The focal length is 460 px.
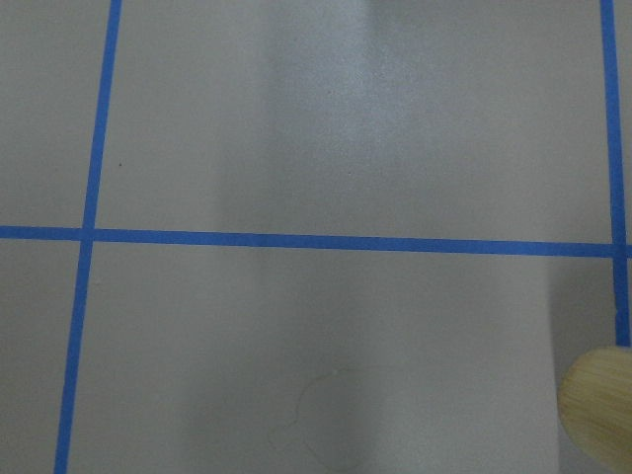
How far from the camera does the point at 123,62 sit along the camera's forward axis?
1.243 ft

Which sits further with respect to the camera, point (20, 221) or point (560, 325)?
point (20, 221)

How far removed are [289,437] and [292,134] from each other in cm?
22.8

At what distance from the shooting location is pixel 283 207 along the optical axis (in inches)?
13.87

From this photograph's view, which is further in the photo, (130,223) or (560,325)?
(130,223)

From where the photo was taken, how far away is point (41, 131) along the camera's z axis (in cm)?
37.6

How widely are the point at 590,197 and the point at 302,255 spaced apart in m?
0.217

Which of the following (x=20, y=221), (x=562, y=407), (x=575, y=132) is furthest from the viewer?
(x=20, y=221)

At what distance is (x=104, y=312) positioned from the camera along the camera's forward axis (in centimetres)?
35.1

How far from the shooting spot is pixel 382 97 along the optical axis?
0.358 meters

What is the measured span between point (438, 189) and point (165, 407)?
26.1 centimetres

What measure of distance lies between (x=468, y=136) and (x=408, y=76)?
0.220ft

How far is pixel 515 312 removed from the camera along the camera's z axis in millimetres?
330

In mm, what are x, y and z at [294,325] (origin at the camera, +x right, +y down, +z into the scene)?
(-17, 67, 340)

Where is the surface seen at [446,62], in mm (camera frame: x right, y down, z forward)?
(102, -136, 359)

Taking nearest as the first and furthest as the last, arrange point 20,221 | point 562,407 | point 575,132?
point 562,407, point 575,132, point 20,221

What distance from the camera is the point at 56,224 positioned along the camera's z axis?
14.32 inches

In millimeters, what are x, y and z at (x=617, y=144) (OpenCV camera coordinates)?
(225, -68, 340)

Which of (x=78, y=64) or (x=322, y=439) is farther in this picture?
(x=78, y=64)

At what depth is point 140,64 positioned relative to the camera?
377 mm

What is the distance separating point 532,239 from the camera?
1.101 ft

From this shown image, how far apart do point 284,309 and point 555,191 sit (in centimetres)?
22.0
